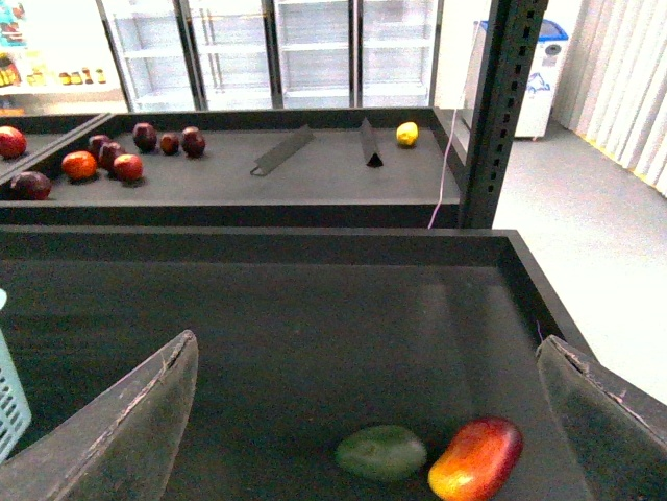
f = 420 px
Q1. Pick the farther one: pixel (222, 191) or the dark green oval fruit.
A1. pixel (222, 191)

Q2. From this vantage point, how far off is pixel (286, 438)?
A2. ~50.6 cm

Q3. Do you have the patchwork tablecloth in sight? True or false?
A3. false

